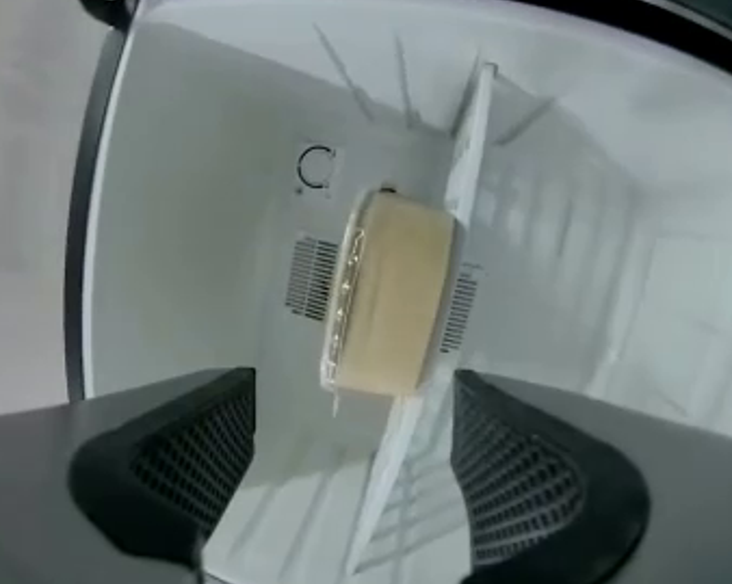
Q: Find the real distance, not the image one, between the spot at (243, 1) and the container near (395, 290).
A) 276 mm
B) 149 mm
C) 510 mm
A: B
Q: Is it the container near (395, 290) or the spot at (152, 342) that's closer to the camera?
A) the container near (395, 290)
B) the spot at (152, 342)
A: A
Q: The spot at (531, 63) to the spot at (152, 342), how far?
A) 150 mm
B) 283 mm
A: B
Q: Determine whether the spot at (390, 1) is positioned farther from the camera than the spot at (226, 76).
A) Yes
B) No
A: B
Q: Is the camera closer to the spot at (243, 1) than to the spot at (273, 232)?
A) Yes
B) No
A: A
